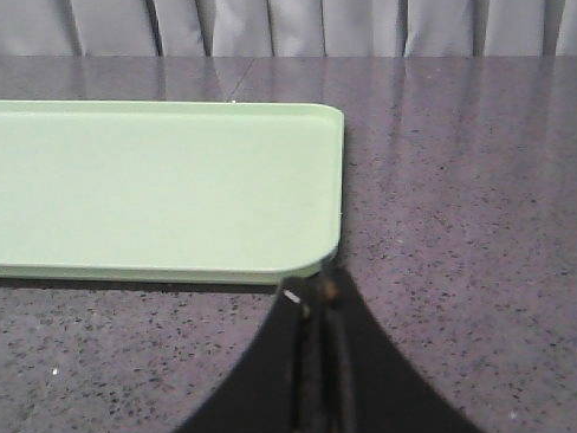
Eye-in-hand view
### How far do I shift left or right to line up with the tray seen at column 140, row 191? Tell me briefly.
Maybe 4.4 inches to the left.

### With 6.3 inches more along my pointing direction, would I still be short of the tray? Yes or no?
Yes.

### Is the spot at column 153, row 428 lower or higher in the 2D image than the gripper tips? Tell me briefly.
In the 2D image, the spot at column 153, row 428 appears lower than the gripper tips.

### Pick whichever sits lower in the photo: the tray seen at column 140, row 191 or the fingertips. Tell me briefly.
In the photo, the fingertips appear lower than the tray seen at column 140, row 191.

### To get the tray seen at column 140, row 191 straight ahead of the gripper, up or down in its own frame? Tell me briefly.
It's down in the gripper's frame.

